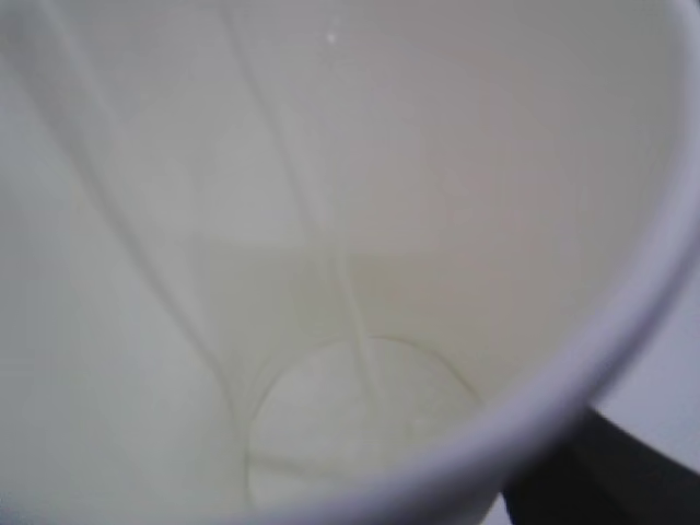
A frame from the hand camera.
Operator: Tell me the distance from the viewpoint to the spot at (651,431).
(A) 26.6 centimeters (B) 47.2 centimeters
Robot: A
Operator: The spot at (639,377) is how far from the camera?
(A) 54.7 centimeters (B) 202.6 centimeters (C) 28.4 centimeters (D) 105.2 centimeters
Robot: C
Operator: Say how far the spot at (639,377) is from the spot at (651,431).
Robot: 2.9 centimeters
